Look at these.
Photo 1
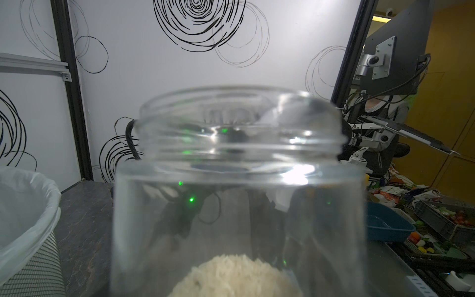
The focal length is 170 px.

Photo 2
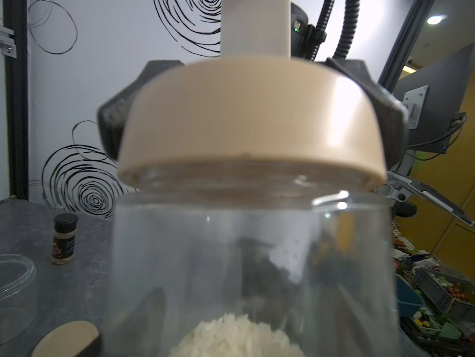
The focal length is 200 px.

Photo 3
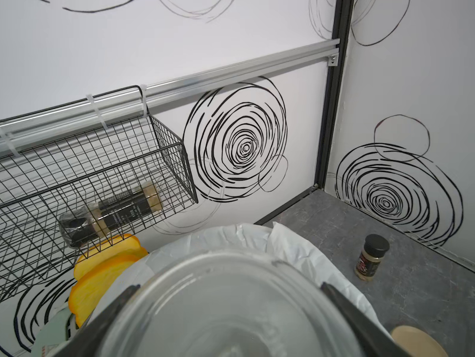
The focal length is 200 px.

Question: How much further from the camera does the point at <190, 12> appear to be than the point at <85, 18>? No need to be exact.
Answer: Around 3 inches, I think.

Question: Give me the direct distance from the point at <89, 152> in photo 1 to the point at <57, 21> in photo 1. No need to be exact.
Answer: They're about 18 inches apart.

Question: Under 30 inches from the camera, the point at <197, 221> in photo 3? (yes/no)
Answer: Yes

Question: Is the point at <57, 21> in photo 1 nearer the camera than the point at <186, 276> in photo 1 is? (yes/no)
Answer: No

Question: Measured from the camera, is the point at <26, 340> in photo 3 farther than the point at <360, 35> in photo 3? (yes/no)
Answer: No

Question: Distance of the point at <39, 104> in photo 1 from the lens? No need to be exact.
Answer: 21 inches from the camera.

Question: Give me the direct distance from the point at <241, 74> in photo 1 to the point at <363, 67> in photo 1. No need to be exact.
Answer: Estimated: 18 inches.

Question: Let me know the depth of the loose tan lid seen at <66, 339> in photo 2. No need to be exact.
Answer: It's about 13 inches away.

